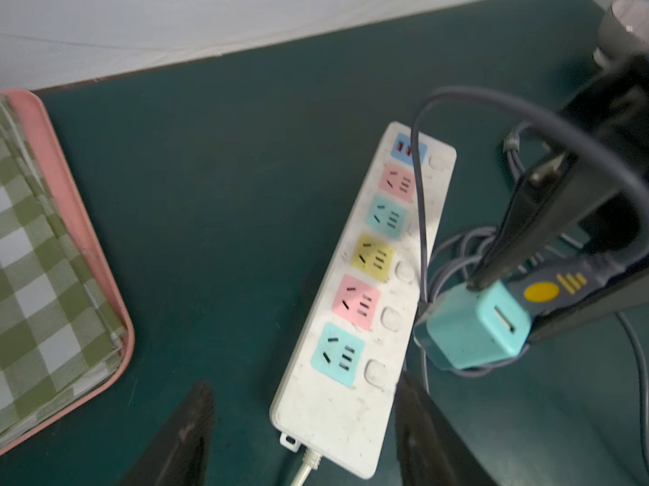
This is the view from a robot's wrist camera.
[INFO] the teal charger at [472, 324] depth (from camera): 15.0 cm.
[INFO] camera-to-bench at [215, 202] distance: 29.3 cm.
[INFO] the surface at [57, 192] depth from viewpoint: 25.8 cm.
